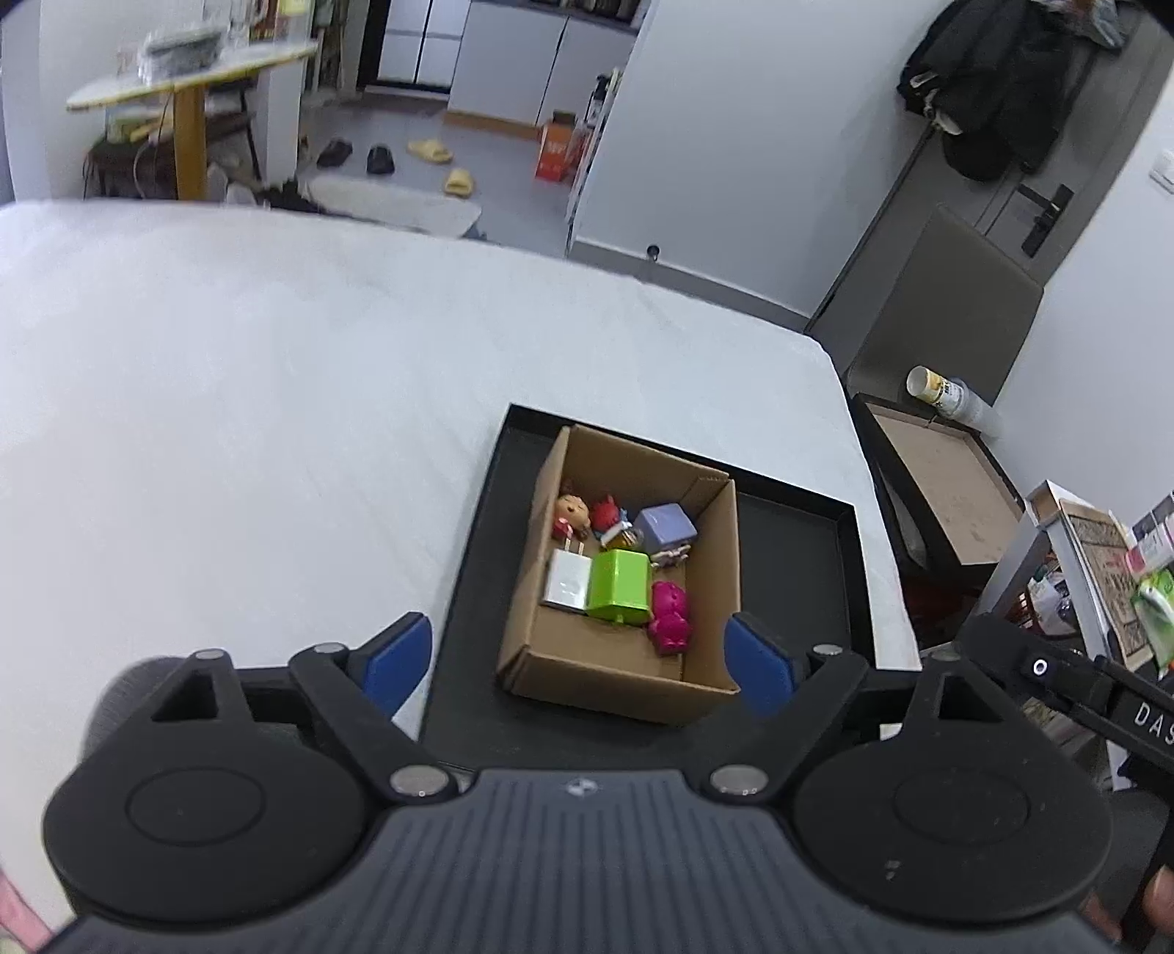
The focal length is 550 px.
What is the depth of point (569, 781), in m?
0.061
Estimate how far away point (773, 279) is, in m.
1.633
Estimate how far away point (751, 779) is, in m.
0.060
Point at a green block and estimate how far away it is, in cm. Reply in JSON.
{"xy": [621, 584], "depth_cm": 41.2}
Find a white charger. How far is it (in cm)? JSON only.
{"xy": [567, 584], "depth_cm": 42.7}
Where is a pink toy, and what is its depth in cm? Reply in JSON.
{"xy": [670, 617], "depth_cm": 42.5}
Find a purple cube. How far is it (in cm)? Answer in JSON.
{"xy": [665, 527], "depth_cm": 45.2}
